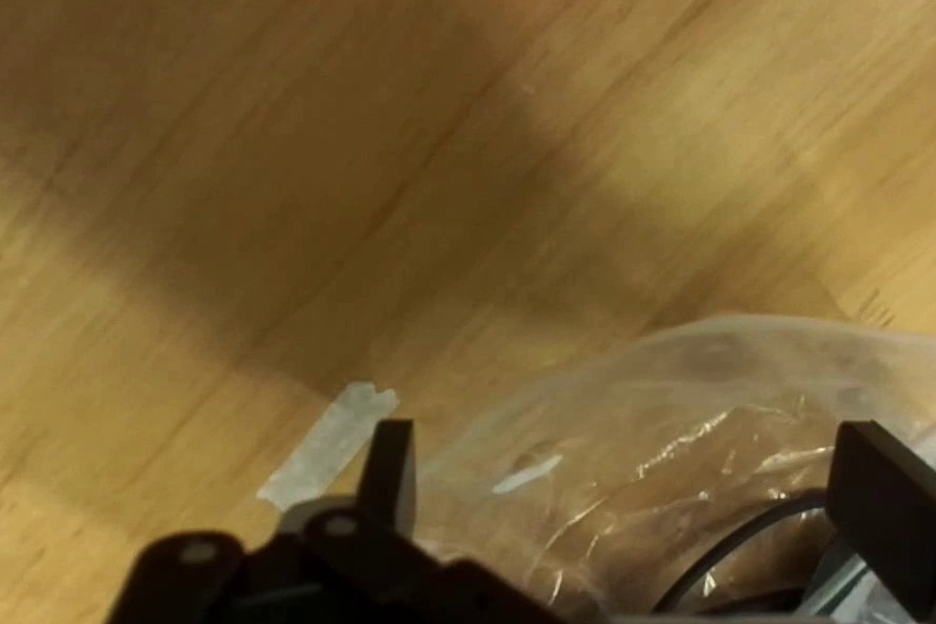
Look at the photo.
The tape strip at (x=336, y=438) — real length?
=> roughly 0.040 meters
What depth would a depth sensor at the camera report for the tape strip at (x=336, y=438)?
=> roughly 0.190 meters
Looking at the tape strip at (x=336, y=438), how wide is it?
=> roughly 0.013 meters
